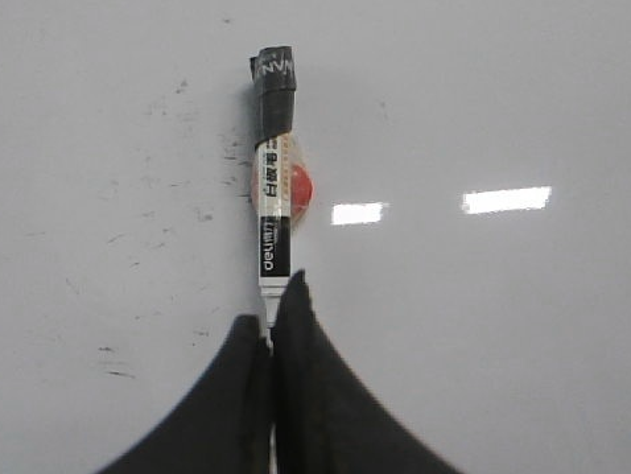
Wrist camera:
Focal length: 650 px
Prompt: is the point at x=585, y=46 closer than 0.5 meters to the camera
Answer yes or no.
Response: yes

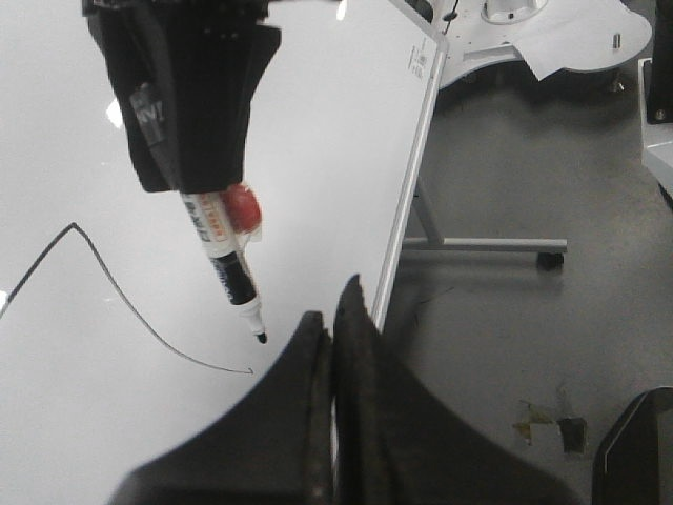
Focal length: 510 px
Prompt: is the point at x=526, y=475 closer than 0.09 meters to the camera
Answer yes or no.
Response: yes

